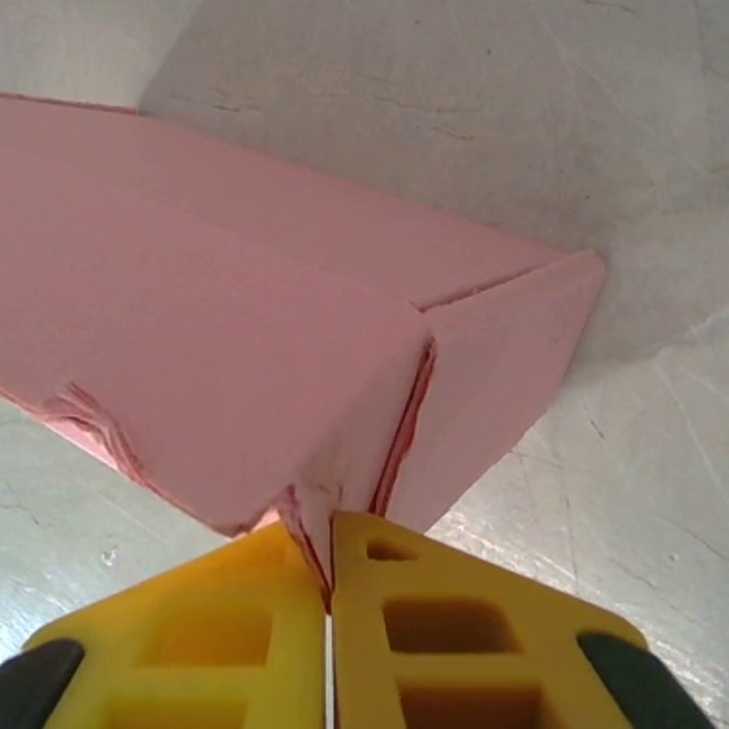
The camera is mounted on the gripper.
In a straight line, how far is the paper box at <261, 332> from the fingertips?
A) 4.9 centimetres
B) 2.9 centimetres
B
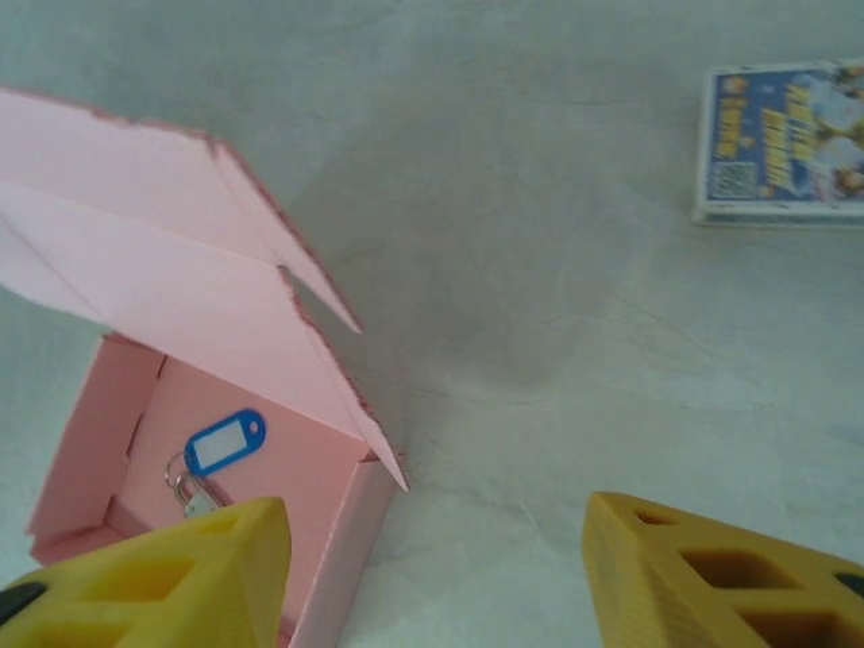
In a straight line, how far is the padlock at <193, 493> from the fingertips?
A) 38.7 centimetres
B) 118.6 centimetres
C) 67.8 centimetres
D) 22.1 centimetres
D
